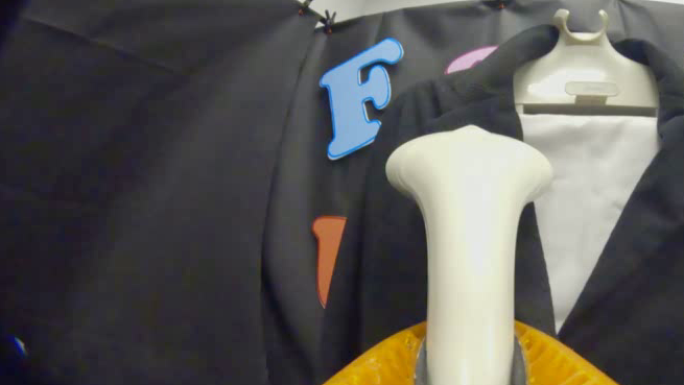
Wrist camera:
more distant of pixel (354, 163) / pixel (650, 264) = Pixel (354, 163)
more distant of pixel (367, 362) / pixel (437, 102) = Pixel (437, 102)
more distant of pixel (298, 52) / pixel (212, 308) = Pixel (298, 52)
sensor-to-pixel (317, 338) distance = 0.685 meters
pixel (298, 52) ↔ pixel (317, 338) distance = 0.825 meters
